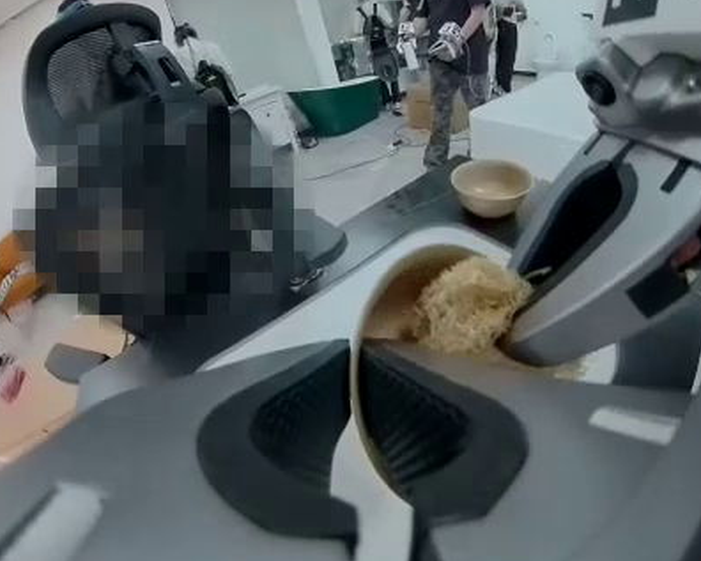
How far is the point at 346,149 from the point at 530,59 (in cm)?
324.1

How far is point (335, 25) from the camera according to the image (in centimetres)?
250.5

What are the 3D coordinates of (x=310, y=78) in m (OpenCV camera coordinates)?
(-0.557, -2.665, 2.886)

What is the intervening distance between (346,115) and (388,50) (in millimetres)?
1020

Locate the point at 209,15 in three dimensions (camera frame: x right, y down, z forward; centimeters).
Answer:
(-163.1, -282.5, 181.6)

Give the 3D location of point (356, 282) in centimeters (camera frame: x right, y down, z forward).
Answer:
(0.8, 0.3, 35.7)

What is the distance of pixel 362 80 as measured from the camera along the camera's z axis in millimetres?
2572

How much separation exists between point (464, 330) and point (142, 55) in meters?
0.450

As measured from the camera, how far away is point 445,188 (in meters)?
0.429

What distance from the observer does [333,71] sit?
2851 mm

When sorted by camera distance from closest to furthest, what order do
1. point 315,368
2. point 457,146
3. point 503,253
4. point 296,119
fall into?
point 315,368, point 503,253, point 457,146, point 296,119

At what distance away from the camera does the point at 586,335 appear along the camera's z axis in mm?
80

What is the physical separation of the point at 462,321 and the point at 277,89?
9.995ft

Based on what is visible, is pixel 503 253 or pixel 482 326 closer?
pixel 482 326

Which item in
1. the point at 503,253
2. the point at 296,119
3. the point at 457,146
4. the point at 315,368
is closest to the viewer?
the point at 315,368

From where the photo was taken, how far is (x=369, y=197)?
194.1 cm

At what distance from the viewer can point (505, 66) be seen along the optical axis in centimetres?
224.5

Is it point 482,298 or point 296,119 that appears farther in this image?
point 296,119

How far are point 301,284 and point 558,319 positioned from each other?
30.9 cm

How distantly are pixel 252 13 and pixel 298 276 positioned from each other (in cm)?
361.4

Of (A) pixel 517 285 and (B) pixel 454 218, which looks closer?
(A) pixel 517 285

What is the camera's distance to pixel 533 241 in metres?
0.118

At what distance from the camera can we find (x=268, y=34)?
7.421 ft
